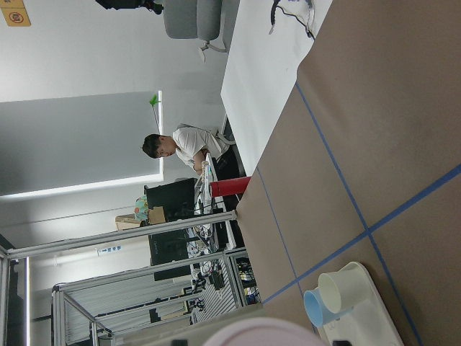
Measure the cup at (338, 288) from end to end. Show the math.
Actual size ≈ 9.8 cm
Endpoints: (320, 296), (366, 279)
Apparent size = sqrt((366 - 320)^2 + (296 - 279)^2) = 49 px
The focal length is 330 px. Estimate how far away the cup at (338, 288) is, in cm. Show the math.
Depth = focal length * actual size / apparent size = 330 * 9.8 / 49 = 66.0 cm
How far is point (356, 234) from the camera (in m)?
0.679
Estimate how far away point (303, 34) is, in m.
0.950
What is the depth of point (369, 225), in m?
0.636
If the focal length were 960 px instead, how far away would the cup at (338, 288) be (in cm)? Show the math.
Depth = focal length * actual size / apparent size = 960 * 9.8 / 49 = 192.0 cm
